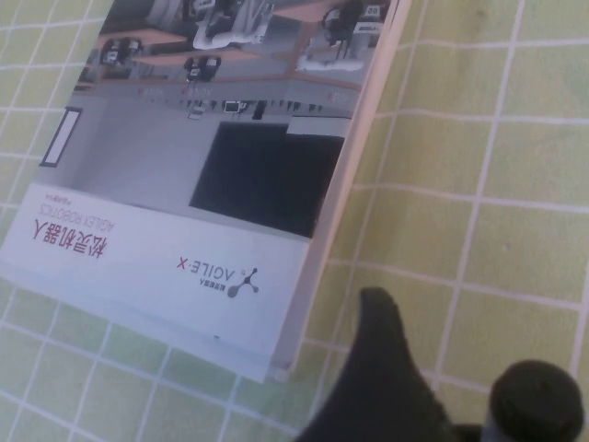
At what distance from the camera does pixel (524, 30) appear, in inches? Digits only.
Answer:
10.5
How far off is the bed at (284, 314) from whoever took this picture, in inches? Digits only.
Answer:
no bed in this image
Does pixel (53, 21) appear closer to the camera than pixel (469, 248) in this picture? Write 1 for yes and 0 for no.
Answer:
0
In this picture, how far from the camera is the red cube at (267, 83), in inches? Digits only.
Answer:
can't see any red cube
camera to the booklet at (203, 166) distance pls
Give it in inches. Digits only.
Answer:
11.6
